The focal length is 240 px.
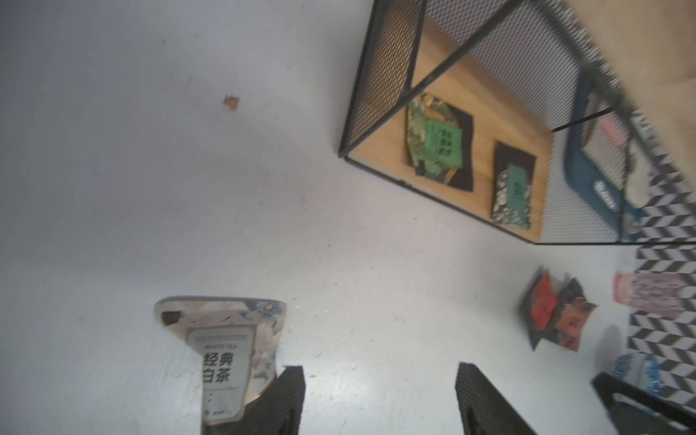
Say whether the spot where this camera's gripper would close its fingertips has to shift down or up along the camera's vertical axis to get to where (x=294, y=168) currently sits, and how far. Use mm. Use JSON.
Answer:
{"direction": "up", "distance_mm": 96}

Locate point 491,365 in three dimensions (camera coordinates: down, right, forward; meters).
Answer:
(0.162, 0.163, 0.309)

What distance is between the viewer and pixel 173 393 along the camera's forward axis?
158mm

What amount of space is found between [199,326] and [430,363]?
8.66 inches

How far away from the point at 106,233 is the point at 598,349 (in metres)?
0.702

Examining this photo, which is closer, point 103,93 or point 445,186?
point 103,93

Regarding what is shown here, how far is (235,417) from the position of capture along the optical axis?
0.172 meters

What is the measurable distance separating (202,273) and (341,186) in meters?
0.121

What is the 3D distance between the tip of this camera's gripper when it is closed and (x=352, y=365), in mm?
140

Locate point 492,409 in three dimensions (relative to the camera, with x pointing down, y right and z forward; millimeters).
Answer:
(46, 35, 66)

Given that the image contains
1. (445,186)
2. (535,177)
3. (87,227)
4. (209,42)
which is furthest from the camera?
(535,177)

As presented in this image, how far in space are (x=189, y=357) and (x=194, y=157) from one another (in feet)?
0.411

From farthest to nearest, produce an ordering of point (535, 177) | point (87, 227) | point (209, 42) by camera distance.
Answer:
point (535, 177), point (209, 42), point (87, 227)

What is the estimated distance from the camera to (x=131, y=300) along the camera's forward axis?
0.149 m

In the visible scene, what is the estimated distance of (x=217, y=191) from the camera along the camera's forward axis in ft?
0.559

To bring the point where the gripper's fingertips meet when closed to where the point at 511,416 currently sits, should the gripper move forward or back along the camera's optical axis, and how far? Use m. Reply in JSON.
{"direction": "back", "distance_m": 0.032}

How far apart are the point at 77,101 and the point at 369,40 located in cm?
21.3

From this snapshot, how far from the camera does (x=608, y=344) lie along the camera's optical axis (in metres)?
0.480

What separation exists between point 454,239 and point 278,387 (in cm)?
24.6

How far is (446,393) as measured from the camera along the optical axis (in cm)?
27.1

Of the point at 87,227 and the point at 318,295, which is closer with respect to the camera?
the point at 87,227

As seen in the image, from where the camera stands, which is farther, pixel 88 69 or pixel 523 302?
pixel 523 302

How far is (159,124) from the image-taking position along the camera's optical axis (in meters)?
0.156

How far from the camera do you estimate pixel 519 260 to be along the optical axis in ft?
1.125

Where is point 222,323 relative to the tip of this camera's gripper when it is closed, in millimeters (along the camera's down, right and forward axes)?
(12, -100, 76)

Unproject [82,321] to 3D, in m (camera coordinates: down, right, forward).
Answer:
(0.049, -0.160, 0.139)

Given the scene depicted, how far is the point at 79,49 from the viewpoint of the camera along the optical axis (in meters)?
0.140
